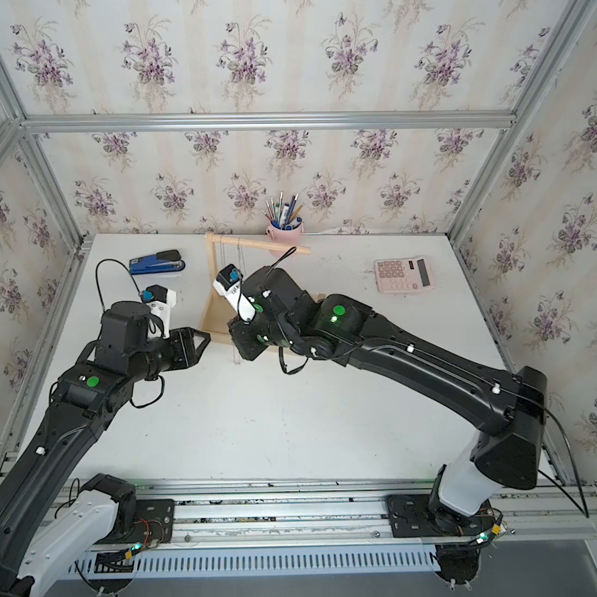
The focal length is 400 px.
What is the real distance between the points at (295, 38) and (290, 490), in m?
0.948
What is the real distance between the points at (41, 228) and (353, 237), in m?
0.914
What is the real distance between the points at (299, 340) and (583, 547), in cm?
72.2
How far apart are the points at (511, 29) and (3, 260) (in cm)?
123.1
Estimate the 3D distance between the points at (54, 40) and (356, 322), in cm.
85.1
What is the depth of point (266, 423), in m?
0.867
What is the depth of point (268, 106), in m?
0.970
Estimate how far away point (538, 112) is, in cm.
92.9
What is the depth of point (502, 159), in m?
1.041
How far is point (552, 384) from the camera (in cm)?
90.3
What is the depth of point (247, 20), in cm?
83.4
